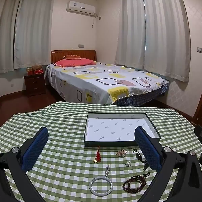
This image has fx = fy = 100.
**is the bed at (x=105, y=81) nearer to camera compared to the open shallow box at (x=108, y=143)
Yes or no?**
no

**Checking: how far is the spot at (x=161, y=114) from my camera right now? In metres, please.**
0.633 m

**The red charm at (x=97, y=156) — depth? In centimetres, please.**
33.0 cm

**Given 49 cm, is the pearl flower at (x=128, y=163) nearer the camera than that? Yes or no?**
yes

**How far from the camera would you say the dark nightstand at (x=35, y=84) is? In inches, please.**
73.0 in

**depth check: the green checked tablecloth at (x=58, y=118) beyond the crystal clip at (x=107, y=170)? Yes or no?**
yes

